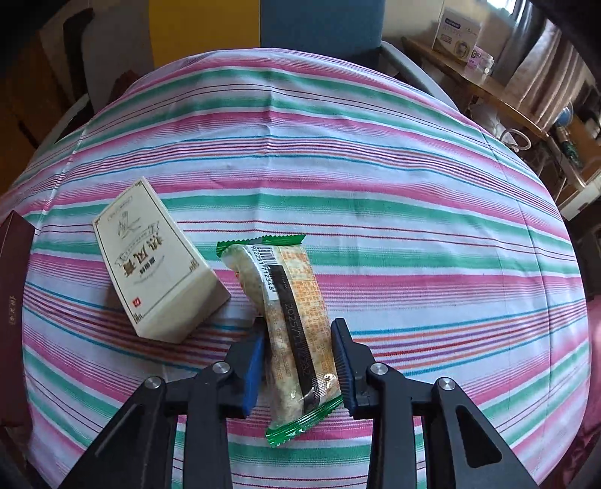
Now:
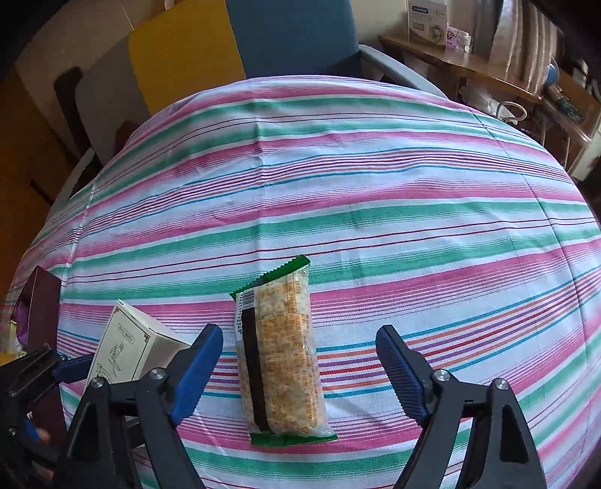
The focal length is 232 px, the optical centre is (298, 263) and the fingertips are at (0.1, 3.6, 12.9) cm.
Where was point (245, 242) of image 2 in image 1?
[242, 210]
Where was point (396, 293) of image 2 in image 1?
[388, 287]
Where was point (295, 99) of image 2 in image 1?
[313, 78]
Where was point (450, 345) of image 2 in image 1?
[432, 345]
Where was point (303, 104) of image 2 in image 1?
[321, 84]
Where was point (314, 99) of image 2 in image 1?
[332, 82]
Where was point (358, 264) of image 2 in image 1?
[355, 252]
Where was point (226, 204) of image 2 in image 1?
[225, 167]
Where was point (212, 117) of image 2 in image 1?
[224, 77]
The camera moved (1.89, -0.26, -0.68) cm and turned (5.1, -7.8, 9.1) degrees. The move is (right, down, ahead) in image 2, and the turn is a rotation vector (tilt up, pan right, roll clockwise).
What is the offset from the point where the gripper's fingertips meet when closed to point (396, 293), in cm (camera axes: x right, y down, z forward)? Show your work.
In image 1: (388, 287)
Lens distortion: small
Without the rotation = (388, 287) rotated by (-5.1, 7.8, -9.1) degrees = (432, 292)
Disparity in x = 432 − 396 = 36 px
Pixels from centre = 432 − 298 = 134 px
Depth = (focal length × move right − pixels from centre × move ahead) / disparity = (232 × 1.89 − 134 × (-0.68)) / 36 = (438.48 − (-91.12)) / 36 = 529.6 / 36 = 14.7 cm
Right of the camera ≈ 6.6 cm
Down from the camera ≈ 2.0 cm
Offset = (right, down, depth) − fingertips = (6.6, 2.0, 14.7) − (0.1, 3.6, 12.9) = (6.5, -1.6, 1.8) cm
Between the fingers? no
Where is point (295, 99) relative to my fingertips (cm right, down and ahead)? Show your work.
In image 1: (313, 78)
Lens distortion: too large to triangulate
Depth by eye ≈ 24.0 cm
Right of the camera ≈ -0.4 cm
Down from the camera ≈ -20.7 cm
Offset = (right, down, depth) − fingertips = (-0.4, -20.7, 24.0) − (0.1, 3.6, 12.9) = (-0.5, -24.3, 11.1) cm
Between the fingers? no
